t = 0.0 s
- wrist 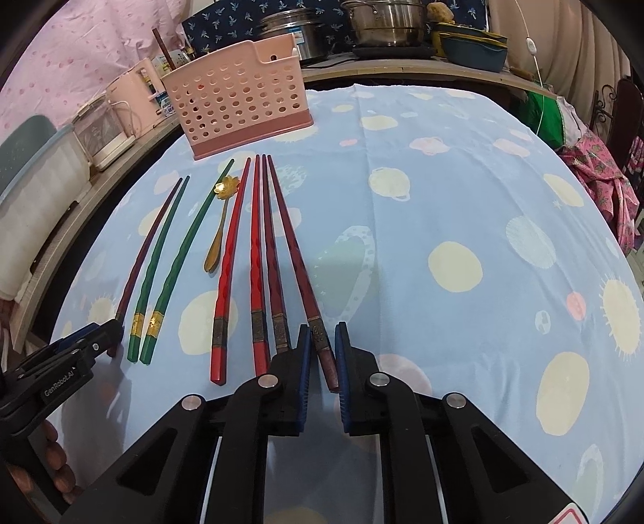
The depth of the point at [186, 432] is five centimetres.
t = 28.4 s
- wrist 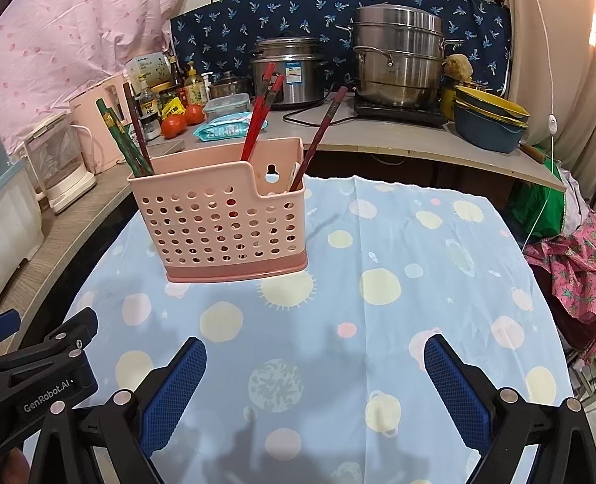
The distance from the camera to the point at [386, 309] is twenty-seven centimetres.
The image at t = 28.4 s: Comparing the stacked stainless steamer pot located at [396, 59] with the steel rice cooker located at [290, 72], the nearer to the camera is the stacked stainless steamer pot.
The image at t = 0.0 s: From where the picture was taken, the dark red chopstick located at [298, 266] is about fifteen centimetres away.
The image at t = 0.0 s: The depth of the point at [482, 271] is thirteen centimetres.
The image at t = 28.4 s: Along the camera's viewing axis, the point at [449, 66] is sixty-four centimetres out.
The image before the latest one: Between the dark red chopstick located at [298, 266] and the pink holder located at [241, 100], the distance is twenty-six centimetres.
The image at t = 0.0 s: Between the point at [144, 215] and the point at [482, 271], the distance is thirty-five centimetres.
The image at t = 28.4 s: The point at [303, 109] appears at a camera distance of eighty-two centimetres.
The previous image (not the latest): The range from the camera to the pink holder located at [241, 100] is twenty-six centimetres.
